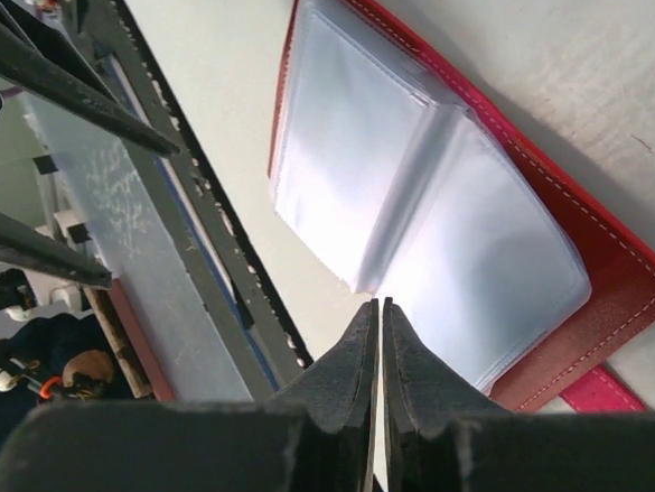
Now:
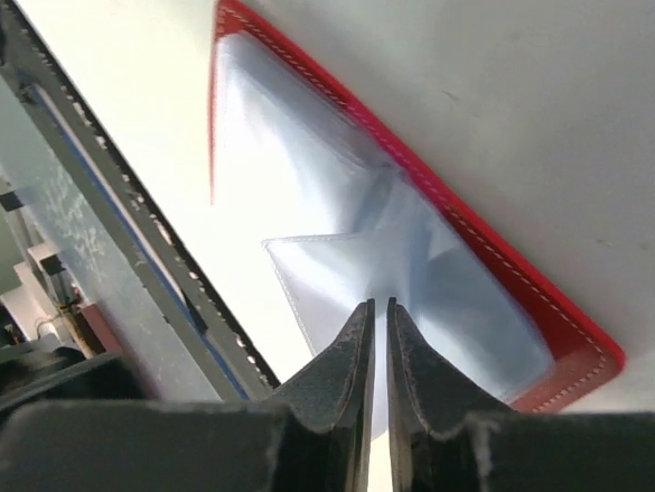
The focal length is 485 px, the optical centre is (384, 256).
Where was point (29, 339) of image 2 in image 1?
[41, 302]
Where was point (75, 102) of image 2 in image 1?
[154, 80]
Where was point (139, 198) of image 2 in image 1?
[205, 185]
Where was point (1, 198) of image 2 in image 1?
[37, 161]
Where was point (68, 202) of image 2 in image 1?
[116, 175]
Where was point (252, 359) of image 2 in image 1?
[301, 361]
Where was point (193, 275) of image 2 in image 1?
[251, 268]
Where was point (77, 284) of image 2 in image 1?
[101, 255]
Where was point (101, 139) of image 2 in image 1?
[175, 120]
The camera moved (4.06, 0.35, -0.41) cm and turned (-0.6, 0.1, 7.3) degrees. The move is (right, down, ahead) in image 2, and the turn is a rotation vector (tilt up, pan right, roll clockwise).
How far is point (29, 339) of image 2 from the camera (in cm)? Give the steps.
Same point in image 1: (41, 302)
Lens distortion: small
With the camera's turn undone = (41, 302) rotated by (0.6, -0.1, -7.3) degrees = (49, 340)
Disparity in x = 49 - 29 = 20 px
Pixels from centre = 49 - 384 = -335 px
Depth = (focal length * move right - pixels from centre * move ahead) / disparity = (485 * 4.06 - (-335) * (-0.41)) / 20 = (1969.1 - 137.35) / 20 = 1831.75 / 20 = 91.6 cm
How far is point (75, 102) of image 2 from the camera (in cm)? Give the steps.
Same point in image 1: (154, 80)
Lens distortion: small
With the camera's turn undone = (154, 80) rotated by (0.6, -0.1, -7.3) degrees = (131, 105)
Disparity in x = 131 - 75 = 56 px
Pixels from centre = 131 - 384 = -253 px
Depth = (focal length * move right - pixels from centre * move ahead) / disparity = (485 * 4.06 - (-253) * (-0.41)) / 56 = (1969.1 - 103.73) / 56 = 1865.37 / 56 = 33.3 cm
